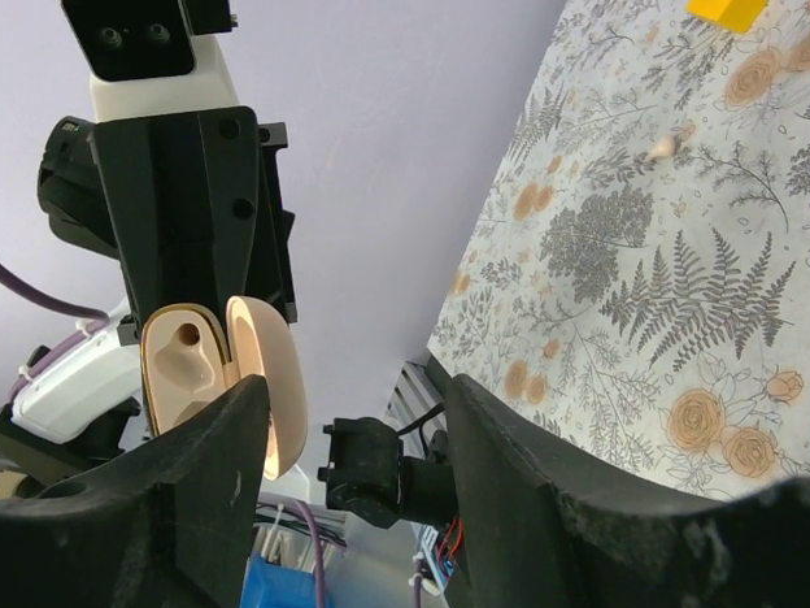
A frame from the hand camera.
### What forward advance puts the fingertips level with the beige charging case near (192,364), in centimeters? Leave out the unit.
1.1

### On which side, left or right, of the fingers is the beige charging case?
left

